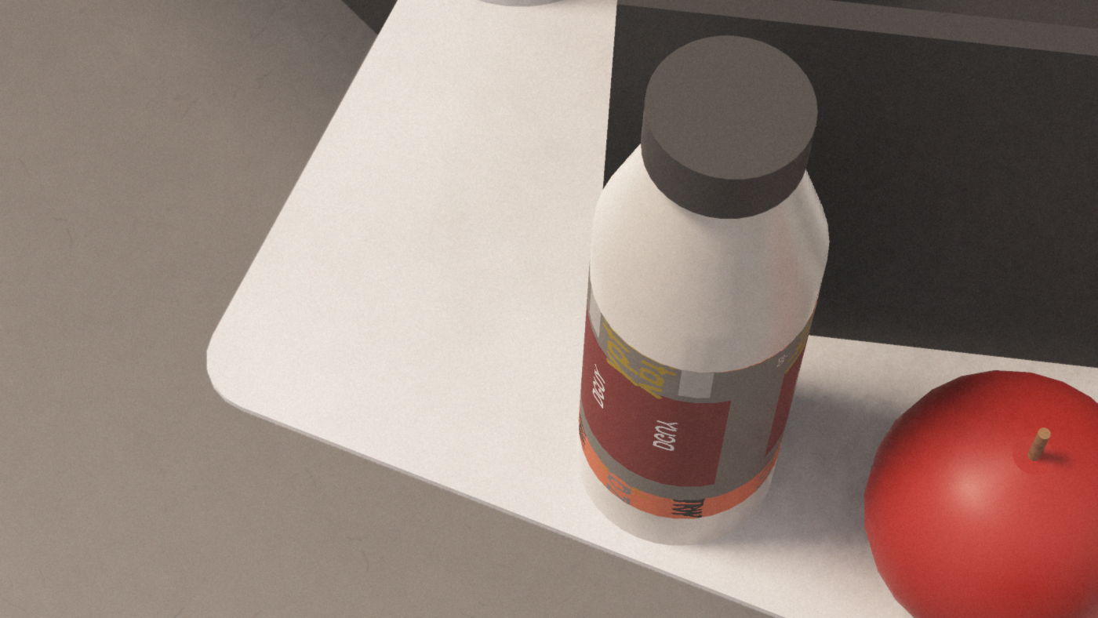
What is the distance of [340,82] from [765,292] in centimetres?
99.2

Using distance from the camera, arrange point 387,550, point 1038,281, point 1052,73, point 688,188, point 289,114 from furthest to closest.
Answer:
point 289,114 > point 387,550 > point 1038,281 > point 1052,73 > point 688,188

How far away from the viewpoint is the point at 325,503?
1.248m

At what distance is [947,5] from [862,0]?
22 millimetres

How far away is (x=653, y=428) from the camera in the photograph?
1.500 ft

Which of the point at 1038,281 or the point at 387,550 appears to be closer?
the point at 1038,281

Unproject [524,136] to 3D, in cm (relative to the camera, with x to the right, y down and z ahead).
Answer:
(-0.6, -4.2, 55.7)

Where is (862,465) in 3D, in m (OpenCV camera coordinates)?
(0.071, 0.036, 0.516)

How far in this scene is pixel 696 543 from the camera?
1.657 ft

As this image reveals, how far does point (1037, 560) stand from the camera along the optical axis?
45.2 cm

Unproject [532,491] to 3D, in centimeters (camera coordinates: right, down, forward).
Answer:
(-0.4, 4.1, 51.1)

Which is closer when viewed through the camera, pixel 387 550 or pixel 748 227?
pixel 748 227

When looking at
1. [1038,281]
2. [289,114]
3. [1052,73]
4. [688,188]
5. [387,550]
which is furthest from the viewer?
[289,114]

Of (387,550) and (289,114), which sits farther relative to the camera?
(289,114)

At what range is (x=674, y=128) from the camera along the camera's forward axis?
0.391 metres

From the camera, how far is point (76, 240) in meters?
1.326

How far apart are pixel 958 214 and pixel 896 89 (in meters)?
0.047

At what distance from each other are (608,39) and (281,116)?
2.687ft

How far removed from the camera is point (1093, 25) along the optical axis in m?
0.573

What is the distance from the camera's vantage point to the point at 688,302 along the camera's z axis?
415 mm

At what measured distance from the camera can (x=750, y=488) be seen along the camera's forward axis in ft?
1.610

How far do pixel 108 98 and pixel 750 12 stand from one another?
3.268ft

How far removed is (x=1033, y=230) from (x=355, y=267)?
0.523 ft
